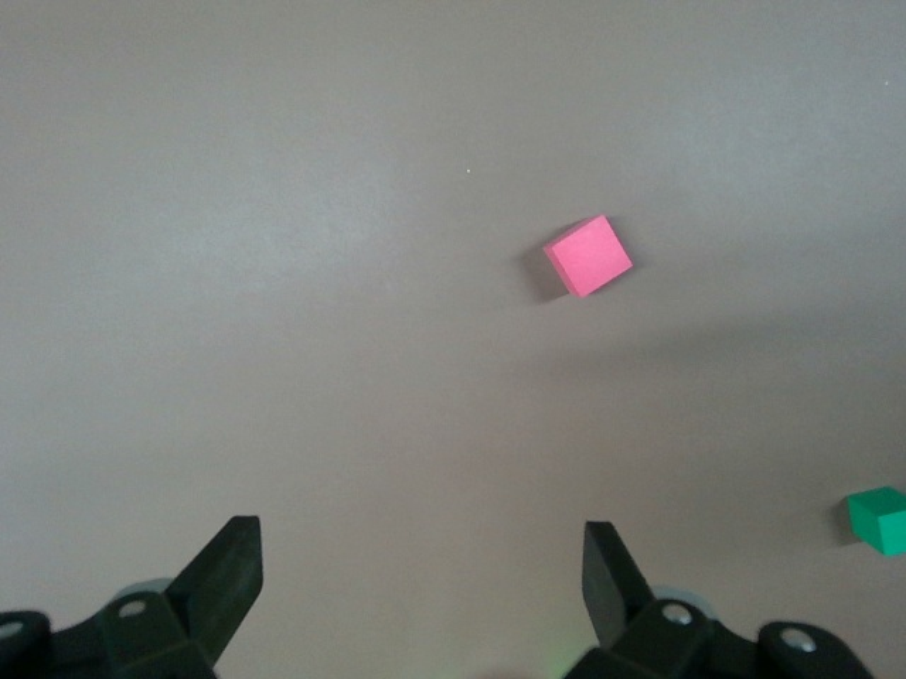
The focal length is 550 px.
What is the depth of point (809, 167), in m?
0.570
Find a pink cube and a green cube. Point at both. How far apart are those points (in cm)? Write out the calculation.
Pink cube: at (591, 255), depth ~ 53.5 cm
Green cube: at (881, 519), depth ~ 59.0 cm
Gap in the image plane ~ 43.1 cm
Depth gap = 59.0 - 53.5 = 5.5 cm
Total distance = sqrt(gap in the image plane**2 + depth gap**2) = sqrt(43.1**2 + 5.5**2) = 43.4 cm
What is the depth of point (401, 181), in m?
0.585
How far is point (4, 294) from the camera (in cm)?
61.9
